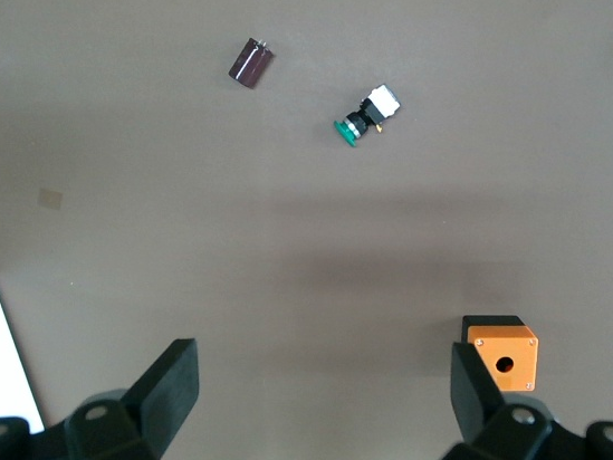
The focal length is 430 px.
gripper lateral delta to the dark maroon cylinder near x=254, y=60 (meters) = 0.106 to the left
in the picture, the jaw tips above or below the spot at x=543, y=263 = below
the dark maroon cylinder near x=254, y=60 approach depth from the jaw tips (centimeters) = 36.4
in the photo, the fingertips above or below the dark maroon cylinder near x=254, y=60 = below
